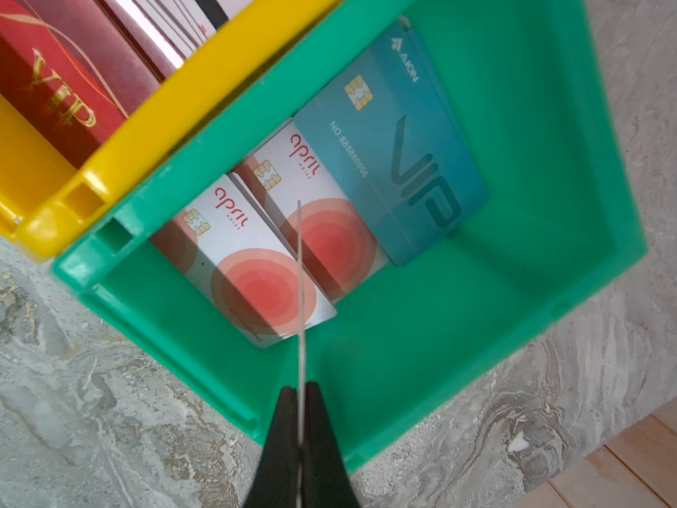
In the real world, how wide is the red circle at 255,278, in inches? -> That'd be about 1.7 inches.
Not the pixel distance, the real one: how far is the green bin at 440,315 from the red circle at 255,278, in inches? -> I'd say 3.3 inches.
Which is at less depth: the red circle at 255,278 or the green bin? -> The nearer one is the green bin.
